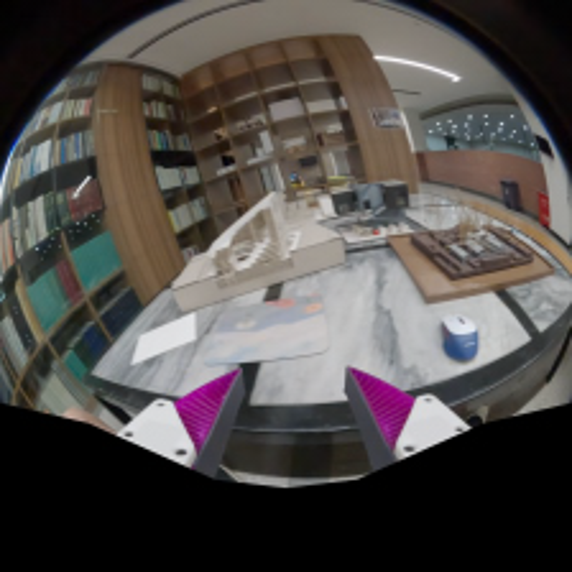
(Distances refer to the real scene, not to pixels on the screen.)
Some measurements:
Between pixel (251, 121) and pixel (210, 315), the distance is 9.7ft.
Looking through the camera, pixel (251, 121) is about 7.9ft away.
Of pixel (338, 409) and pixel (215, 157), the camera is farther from pixel (215, 157).
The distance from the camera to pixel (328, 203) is 4.5ft.
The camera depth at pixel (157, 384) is 1.2ft.
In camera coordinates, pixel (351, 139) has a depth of 9.1ft.
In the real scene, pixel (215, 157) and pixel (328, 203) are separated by 9.5ft, point to point.
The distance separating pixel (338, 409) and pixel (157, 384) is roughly 1.2ft.
